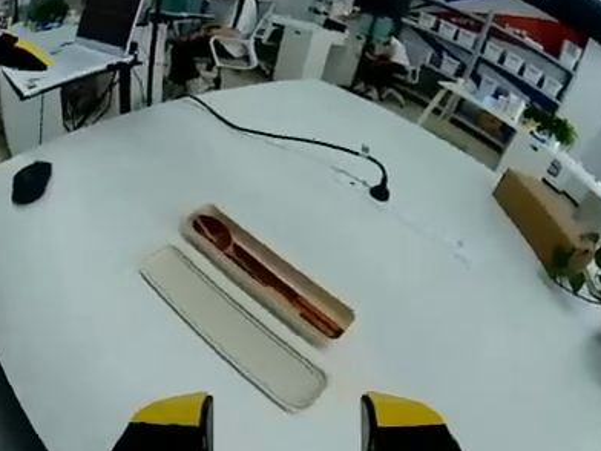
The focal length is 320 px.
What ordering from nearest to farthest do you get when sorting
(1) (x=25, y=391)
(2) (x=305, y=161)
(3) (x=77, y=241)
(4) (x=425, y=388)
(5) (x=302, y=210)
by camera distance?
(1) (x=25, y=391)
(4) (x=425, y=388)
(3) (x=77, y=241)
(5) (x=302, y=210)
(2) (x=305, y=161)

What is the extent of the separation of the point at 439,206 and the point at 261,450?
55.8cm

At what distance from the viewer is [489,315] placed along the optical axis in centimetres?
41.9

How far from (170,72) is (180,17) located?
744mm

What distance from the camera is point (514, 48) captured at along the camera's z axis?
12.751 ft

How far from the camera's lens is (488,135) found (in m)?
4.309

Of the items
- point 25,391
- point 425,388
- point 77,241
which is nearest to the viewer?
point 25,391

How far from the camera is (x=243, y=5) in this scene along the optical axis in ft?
6.709

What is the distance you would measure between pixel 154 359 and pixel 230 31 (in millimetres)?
2481

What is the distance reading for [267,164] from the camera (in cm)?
57.0

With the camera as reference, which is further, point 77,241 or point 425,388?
point 77,241

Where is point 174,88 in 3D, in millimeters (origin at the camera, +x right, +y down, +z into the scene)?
(-1022, -1157, 2370)

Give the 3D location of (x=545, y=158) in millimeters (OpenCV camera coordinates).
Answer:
(2130, -624, 2189)

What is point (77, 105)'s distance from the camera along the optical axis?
196.1 cm

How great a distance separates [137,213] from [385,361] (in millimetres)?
364

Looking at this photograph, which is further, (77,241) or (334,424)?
(77,241)

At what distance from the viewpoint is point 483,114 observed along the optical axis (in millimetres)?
4321

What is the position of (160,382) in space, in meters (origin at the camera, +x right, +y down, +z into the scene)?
(-0.125, 0.140, 0.246)

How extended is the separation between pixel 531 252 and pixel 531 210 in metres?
0.102

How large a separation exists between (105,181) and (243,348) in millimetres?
344

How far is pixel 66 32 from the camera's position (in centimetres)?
160.9

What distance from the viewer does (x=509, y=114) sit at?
2552 millimetres
